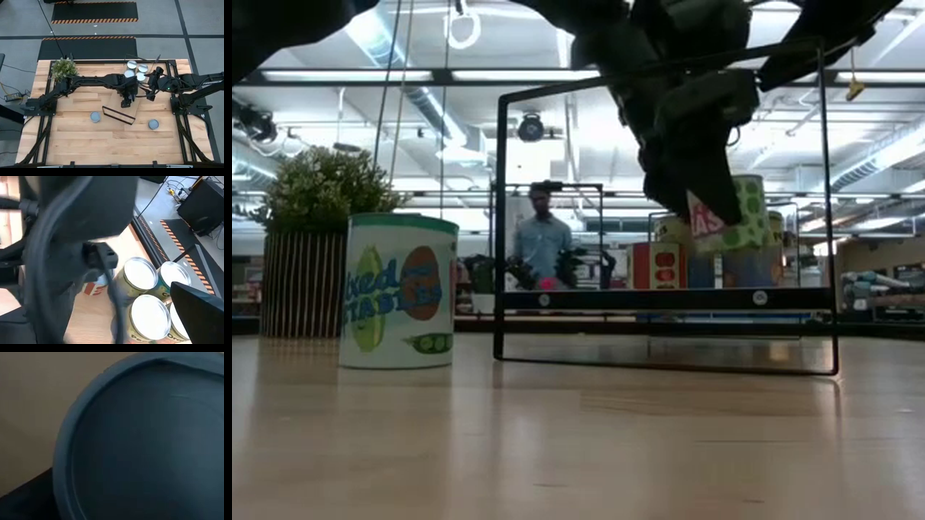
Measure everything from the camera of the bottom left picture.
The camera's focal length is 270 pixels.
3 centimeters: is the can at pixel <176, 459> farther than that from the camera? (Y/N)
Y.

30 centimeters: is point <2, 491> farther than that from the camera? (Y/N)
N.

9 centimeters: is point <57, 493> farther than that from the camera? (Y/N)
N.

